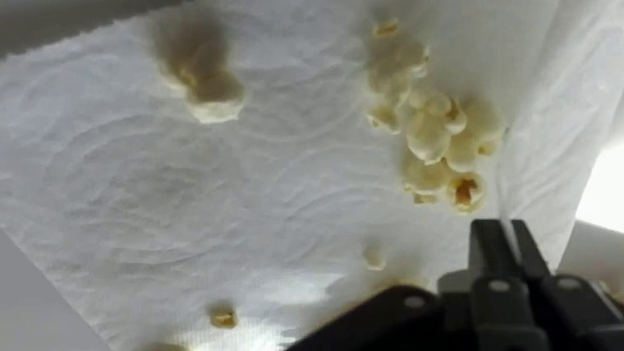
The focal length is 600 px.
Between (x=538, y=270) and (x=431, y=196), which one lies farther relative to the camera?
(x=431, y=196)

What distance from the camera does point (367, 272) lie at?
240 mm

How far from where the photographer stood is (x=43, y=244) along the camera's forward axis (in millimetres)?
195

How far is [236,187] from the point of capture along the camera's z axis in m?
0.198

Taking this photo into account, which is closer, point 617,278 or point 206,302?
point 206,302

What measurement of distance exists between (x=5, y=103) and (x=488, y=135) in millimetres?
142

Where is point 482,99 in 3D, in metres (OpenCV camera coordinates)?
(0.057, -0.026, 0.197)

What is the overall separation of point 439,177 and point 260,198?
0.062m

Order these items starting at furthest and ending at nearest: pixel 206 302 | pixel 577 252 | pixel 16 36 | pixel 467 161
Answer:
1. pixel 577 252
2. pixel 206 302
3. pixel 467 161
4. pixel 16 36

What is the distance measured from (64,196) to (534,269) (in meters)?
0.134

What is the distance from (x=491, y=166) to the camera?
20.3 cm

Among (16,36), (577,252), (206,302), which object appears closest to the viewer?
(16,36)

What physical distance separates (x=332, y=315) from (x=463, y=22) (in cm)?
13.4

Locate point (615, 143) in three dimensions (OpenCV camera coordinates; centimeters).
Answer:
(12.0, -1.3, 22.6)

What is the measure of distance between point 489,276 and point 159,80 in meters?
0.101

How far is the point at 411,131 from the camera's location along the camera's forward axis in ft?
0.641

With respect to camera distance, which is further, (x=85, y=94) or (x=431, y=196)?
(x=431, y=196)

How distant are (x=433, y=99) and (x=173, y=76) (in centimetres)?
7.9

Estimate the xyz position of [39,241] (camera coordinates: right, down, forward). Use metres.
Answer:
(-0.082, 0.020, 0.194)

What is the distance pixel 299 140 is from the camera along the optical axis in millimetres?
191

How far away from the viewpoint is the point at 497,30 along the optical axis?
18.1cm

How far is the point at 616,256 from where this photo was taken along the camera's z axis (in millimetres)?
278

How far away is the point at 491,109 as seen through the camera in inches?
7.85
